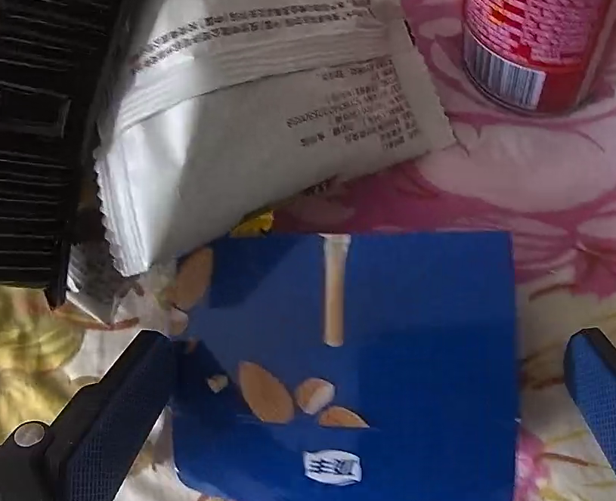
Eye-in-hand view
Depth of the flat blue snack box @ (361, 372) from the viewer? 0.109 m
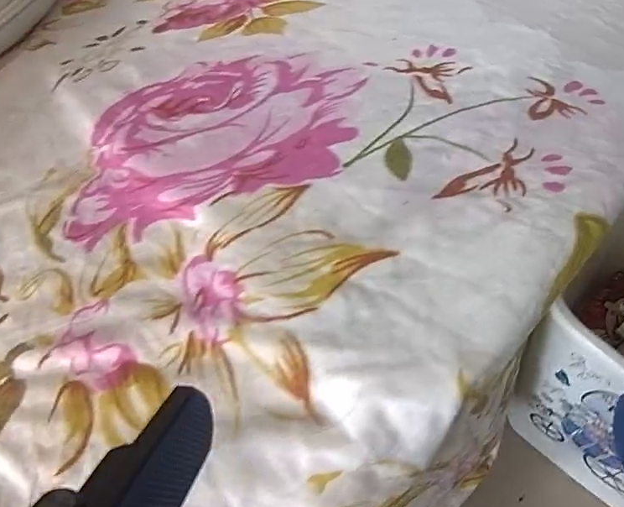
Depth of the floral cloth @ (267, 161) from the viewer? 0.247 m
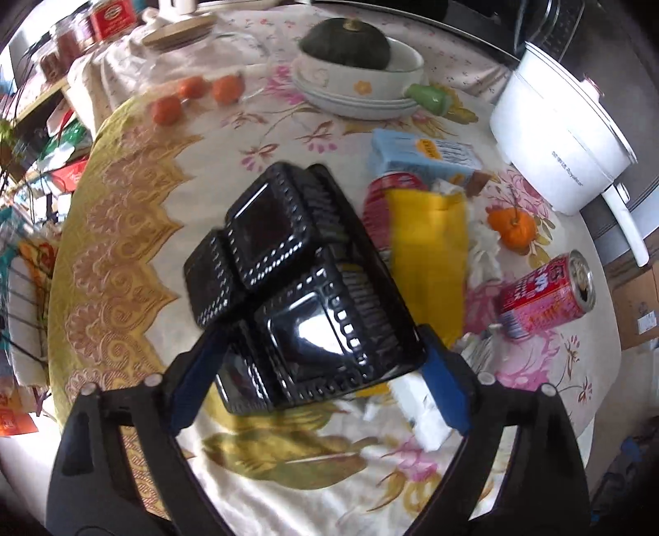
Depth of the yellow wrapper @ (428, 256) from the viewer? 0.115 m
